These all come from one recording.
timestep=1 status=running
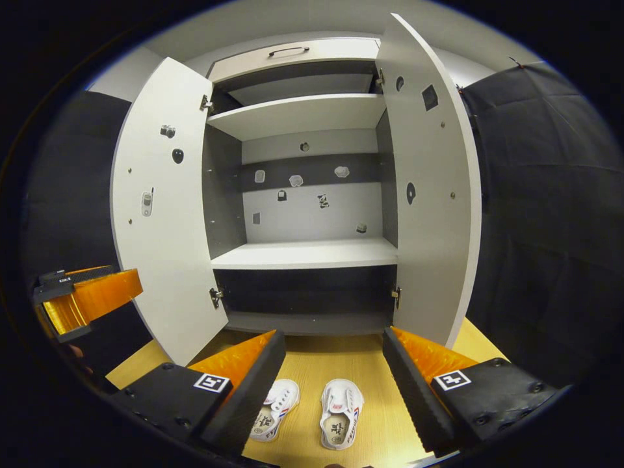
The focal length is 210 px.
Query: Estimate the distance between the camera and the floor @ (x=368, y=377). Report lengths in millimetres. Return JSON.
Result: {"result_mm": 396}
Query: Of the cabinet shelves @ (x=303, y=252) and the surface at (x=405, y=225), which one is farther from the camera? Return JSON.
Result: {"result": "cabinet shelves @ (x=303, y=252)"}
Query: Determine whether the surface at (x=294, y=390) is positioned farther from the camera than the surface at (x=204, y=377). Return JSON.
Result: {"result": true}
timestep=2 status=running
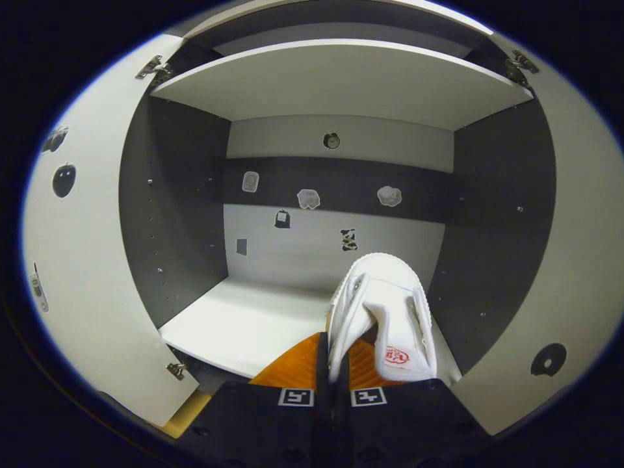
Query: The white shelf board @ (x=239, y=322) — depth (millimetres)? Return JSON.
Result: {"result_mm": 337}
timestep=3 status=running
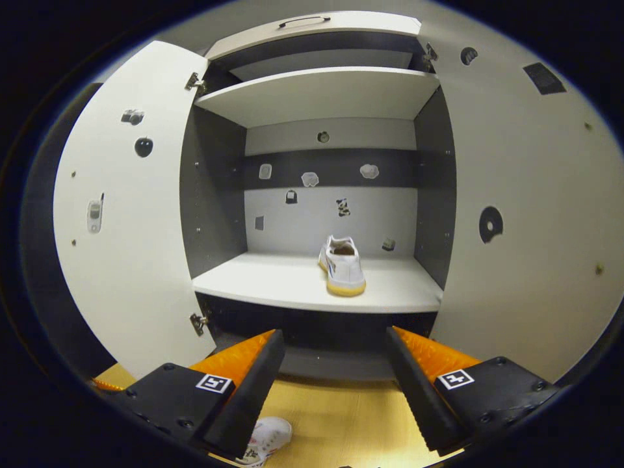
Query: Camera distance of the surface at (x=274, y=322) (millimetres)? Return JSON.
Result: {"result_mm": 533}
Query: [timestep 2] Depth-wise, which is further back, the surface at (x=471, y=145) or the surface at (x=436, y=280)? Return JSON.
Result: {"result": "surface at (x=436, y=280)"}
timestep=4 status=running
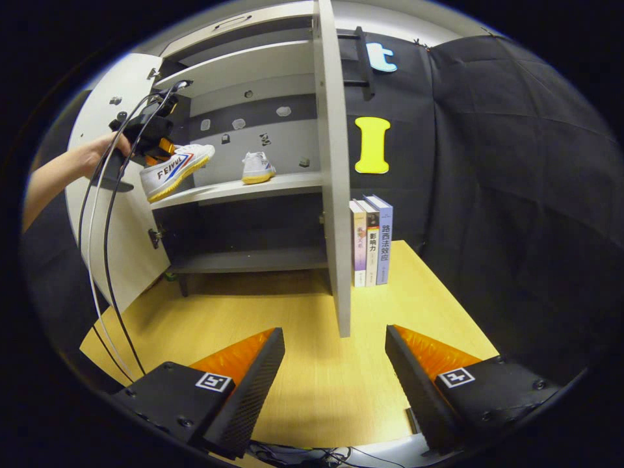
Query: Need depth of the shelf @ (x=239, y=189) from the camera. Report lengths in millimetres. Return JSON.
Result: {"result_mm": 426}
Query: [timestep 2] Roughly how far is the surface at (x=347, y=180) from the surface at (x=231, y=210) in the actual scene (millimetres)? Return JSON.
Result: {"result_mm": 275}
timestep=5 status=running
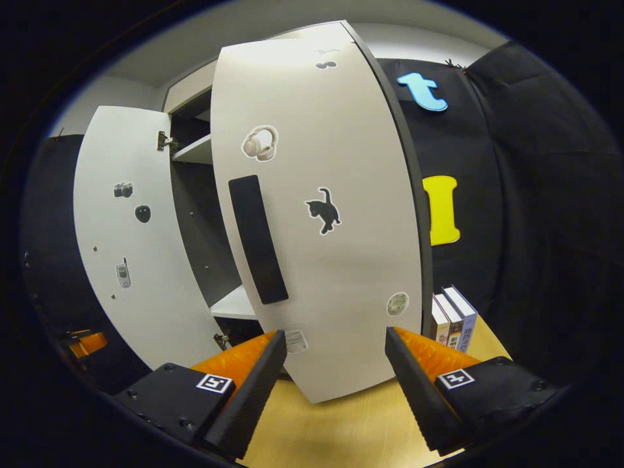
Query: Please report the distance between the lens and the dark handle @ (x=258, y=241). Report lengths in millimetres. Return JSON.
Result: {"result_mm": 236}
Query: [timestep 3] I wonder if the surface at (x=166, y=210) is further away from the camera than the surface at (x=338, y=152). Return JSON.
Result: {"result": false}
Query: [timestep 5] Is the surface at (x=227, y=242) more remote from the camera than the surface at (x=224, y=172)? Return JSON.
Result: {"result": true}
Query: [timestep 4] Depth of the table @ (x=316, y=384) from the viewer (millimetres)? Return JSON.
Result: {"result_mm": 284}
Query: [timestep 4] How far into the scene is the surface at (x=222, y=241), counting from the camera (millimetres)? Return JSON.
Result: {"result_mm": 660}
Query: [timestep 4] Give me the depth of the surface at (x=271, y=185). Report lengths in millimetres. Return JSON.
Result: {"result_mm": 419}
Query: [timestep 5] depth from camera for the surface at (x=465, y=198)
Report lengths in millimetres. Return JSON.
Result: {"result_mm": 628}
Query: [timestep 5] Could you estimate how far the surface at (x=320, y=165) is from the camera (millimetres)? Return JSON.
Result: {"result_mm": 244}
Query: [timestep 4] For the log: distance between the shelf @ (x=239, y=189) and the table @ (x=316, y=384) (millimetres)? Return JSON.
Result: {"result_mm": 469}
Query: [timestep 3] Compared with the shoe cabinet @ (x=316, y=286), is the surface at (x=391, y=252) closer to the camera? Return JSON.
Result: {"result": false}
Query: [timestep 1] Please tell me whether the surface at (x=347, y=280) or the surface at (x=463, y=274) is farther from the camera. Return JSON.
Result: {"result": "surface at (x=347, y=280)"}
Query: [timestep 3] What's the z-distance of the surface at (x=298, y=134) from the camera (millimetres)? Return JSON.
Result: {"result_mm": 539}
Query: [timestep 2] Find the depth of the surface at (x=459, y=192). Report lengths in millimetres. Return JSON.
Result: {"result_mm": 314}
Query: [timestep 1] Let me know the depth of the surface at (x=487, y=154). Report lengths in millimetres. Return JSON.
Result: {"result_mm": 662}
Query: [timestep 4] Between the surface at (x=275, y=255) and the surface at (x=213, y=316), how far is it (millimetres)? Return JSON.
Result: {"result_mm": 265}
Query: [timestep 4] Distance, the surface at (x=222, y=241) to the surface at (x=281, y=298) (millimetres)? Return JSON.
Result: {"result_mm": 300}
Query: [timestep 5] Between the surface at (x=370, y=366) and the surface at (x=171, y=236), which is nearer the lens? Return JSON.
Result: {"result": "surface at (x=370, y=366)"}
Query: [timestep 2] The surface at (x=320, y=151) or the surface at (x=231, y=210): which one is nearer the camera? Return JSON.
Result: {"result": "surface at (x=320, y=151)"}
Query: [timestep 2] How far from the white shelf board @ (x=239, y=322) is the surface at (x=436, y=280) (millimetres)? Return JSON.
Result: {"result_mm": 415}
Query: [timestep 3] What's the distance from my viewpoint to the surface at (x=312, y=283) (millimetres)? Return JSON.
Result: {"result_mm": 382}
